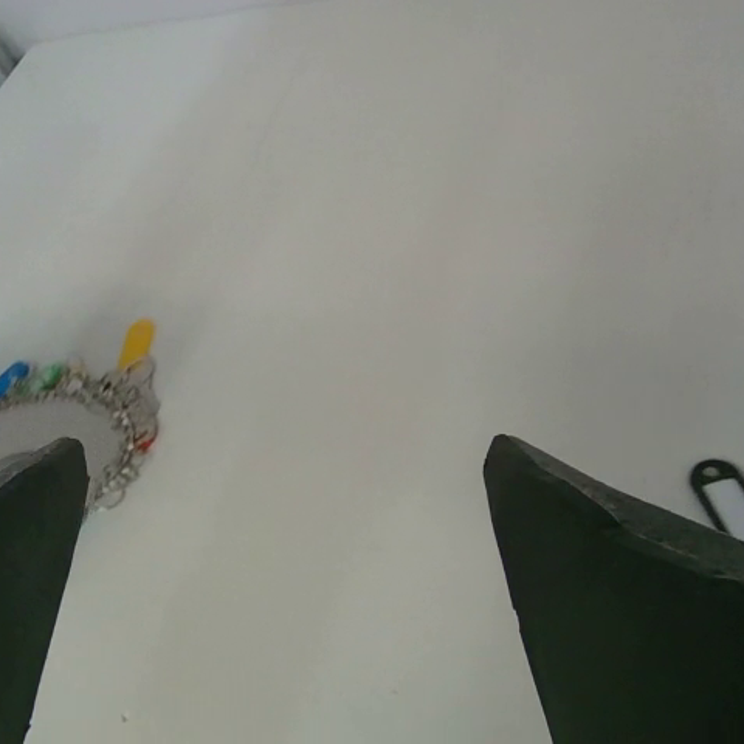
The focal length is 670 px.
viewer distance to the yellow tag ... 50.7 centimetres
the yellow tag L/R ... left
